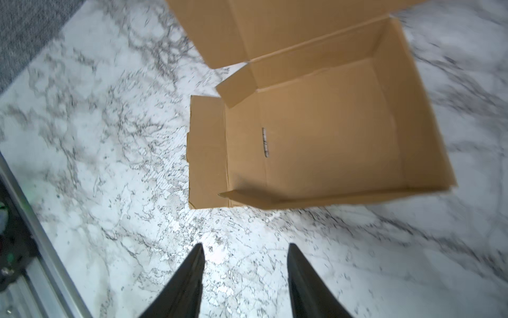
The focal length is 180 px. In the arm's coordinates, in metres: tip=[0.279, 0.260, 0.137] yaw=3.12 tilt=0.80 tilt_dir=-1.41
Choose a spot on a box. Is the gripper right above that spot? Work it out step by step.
Box: at (330, 131)
Spot straight below the gripper: (267, 235)
Error right in the picture ≈ 0.082 m
Error up in the picture ≈ 0.114 m
Picture right, in the arm's axes = (cos(yaw), sin(yaw)) = (cos(3.12), sin(3.12)) = (-1.000, 0.022)
Picture up, in the arm's axes = (-sin(yaw), cos(yaw)) = (-0.022, -1.000)
Move = error right * picture right + error up * picture up = 0.082 * (-1.000, 0.022) + 0.114 * (-0.022, -1.000) = (-0.085, -0.112) m
New position = tip + move = (0.279, 0.260) + (-0.085, -0.112) = (0.194, 0.148) m
Distance to move = sqrt((-0.085)^2 + (-0.112)^2) = 0.141 m
Lined up (within 0.02 m)? 0.141 >= 0.02, so no
